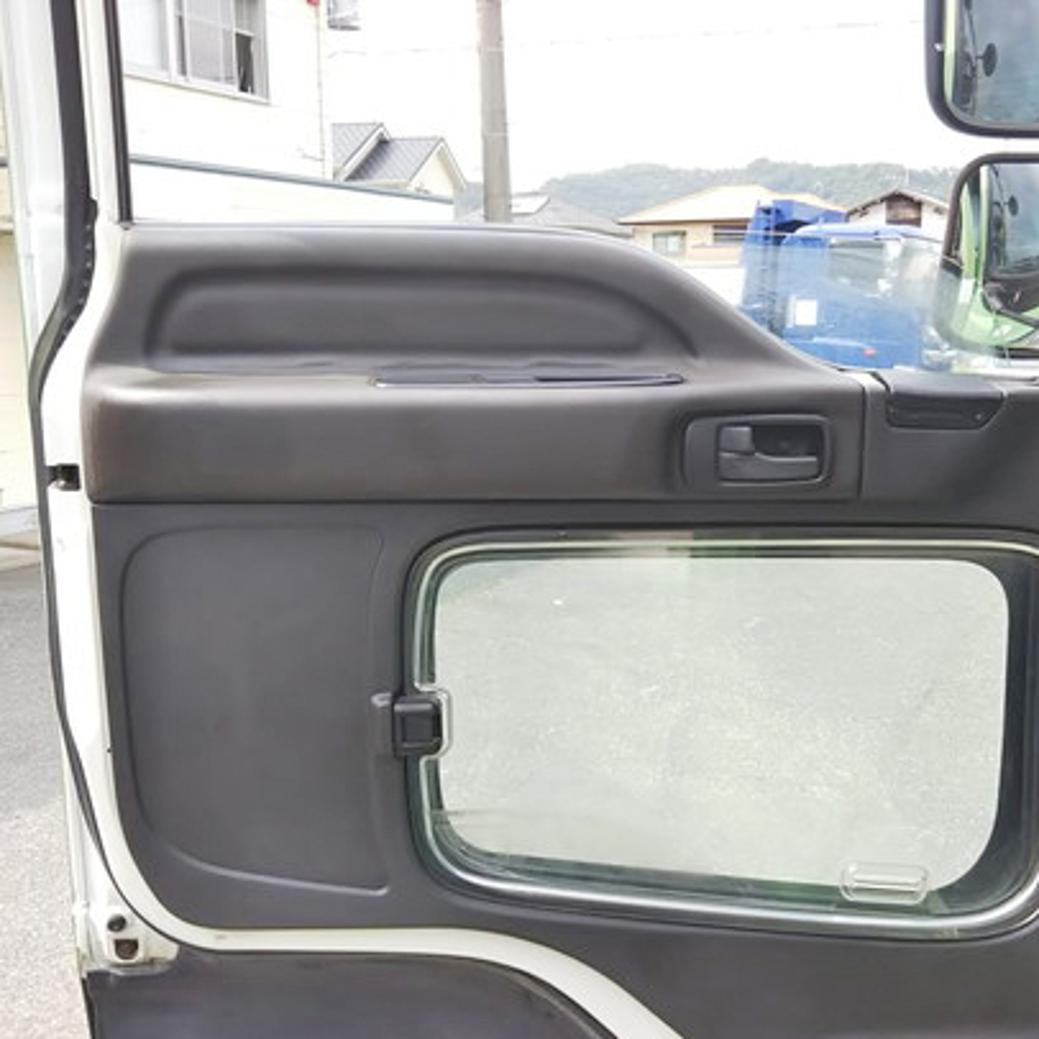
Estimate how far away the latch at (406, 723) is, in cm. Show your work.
Endpoints: (374, 715), (451, 715)
Physical span ≈ 7.0 cm
Span in the image = 451 − 374 = 77 px
Focal length ≈ 1420 px
Depth = focal length × physical span ÷ span in the image = 1420 × 7.0 ÷ 77 = 129.1 cm
